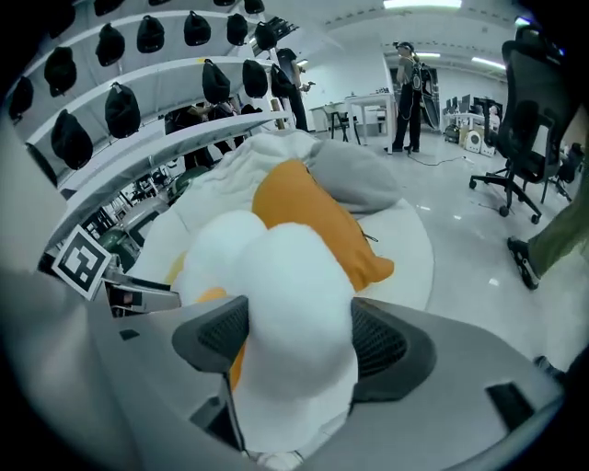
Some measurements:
i need the depth for the spot at (248, 205)
1: 10.2 in 2: 19.5 in 3: 5.3 in 4: 2.8 in
Answer:
2: 19.5 in
I need to know if the spot at (380, 167) is closer than 14 in to the camera.
1: Yes 2: No
Answer:
1: Yes
Is the spot at (212, 181) nearer the camera than the spot at (197, 153) is?
1: No 2: Yes
Answer:
2: Yes
The spot at (392, 116) and the spot at (331, 120): which one is nearer to the camera?
1: the spot at (392, 116) 2: the spot at (331, 120)
Answer:
1: the spot at (392, 116)
How far away does the spot at (201, 209) sit from the point where this was shot?
1: 4.2 in 2: 44.3 in 3: 20.2 in 4: 9.2 in
Answer:
3: 20.2 in
Straight-line distance, the spot at (380, 167) to the spot at (197, 153)?
1: 139.5 in 2: 302.2 in 3: 205.3 in 4: 444.7 in
Answer:
1: 139.5 in
